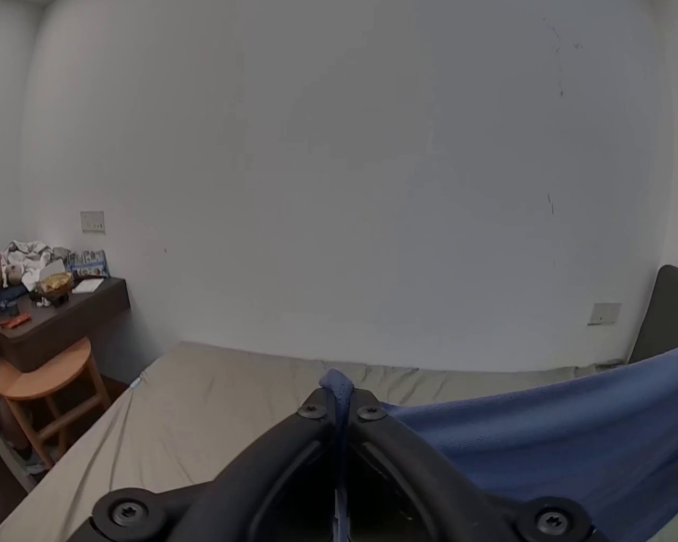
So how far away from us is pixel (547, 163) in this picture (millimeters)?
786 mm
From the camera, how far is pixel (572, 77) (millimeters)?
675 mm
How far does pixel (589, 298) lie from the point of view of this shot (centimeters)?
89.6 cm
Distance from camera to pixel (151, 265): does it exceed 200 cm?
Nope
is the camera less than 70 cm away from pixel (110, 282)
Nope
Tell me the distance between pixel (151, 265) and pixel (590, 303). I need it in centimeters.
172.7 cm
